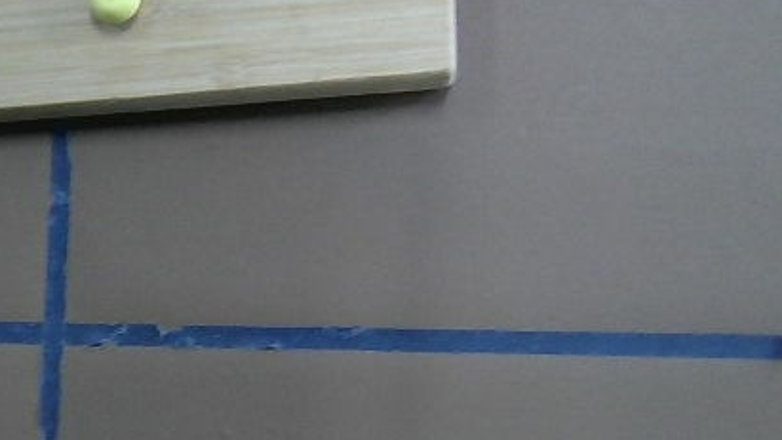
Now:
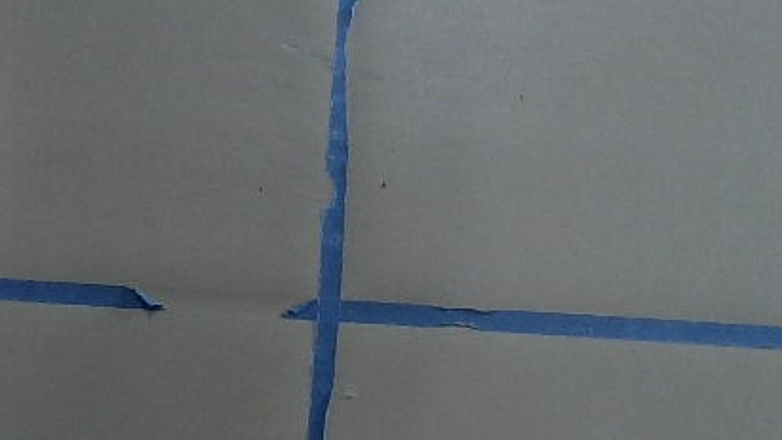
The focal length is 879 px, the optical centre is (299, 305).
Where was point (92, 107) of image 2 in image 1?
[722, 140]
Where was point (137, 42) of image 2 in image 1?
[767, 66]
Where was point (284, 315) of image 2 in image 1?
out of view
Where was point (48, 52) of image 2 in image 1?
[666, 83]
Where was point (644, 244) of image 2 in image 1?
out of view
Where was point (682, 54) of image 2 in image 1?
out of view
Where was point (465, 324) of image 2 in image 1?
out of view
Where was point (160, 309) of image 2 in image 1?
out of view
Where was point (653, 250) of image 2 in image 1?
out of view
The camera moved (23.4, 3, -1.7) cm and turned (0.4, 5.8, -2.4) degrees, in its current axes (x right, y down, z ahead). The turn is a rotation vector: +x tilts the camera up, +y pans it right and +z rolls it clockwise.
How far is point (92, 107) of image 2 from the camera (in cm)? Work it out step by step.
Same point in image 1: (722, 140)
Lens distortion: small
Corrected for the turn = (722, 140) rotated by (-0.4, -5.8, 2.4) degrees = (623, 168)
Shift in x = 623 - 92 = 531 px
Pixels from centre = 623 - 299 = 324 px
Depth = (focal length * move right - pixels from centre * move ahead) / shift = (879 * 23.4 - 324 * (-1.7)) / 531 = (20568.6 - (-550.8)) / 531 = 21119.4 / 531 = 39.8 cm
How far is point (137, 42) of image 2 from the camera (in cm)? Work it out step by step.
Same point in image 1: (767, 66)
Lens distortion: small
Corrected for the turn = (767, 66) rotated by (-0.4, -5.8, 2.4) degrees = (666, 101)
Shift in x = 666 - 137 = 529 px
Pixels from centre = 666 - 299 = 367 px
Depth = (focal length * move right - pixels from centre * move ahead) / shift = (879 * 23.4 - 367 * (-1.7)) / 529 = (20568.6 - (-623.9)) / 529 = 21192.5 / 529 = 40.1 cm
